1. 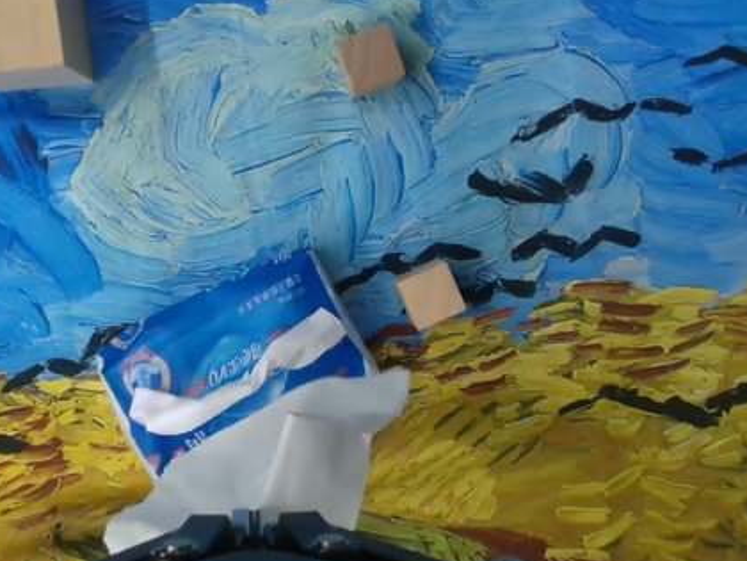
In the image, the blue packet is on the left.
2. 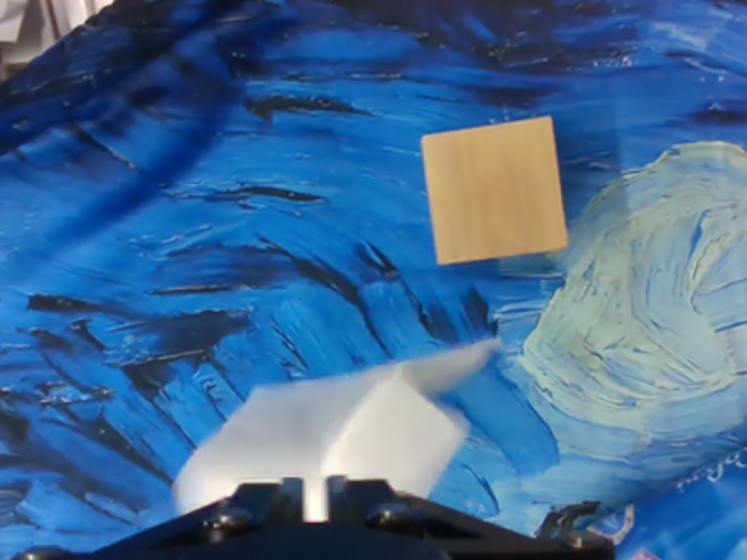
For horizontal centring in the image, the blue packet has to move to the left.
